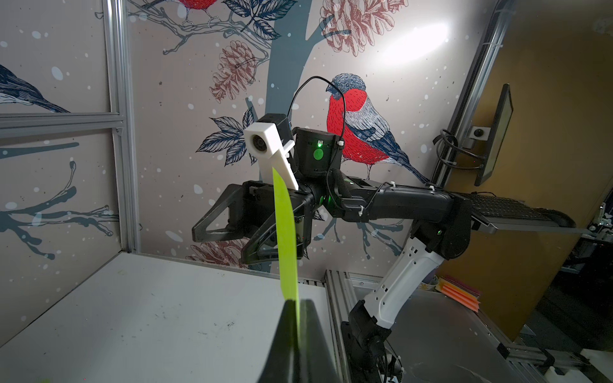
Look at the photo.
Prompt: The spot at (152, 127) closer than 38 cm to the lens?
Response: No

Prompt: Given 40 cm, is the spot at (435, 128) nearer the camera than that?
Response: No

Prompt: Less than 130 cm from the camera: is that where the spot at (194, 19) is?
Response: Yes

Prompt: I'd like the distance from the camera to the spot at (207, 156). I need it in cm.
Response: 69.9

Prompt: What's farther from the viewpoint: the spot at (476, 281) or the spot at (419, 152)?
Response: spot at (476, 281)

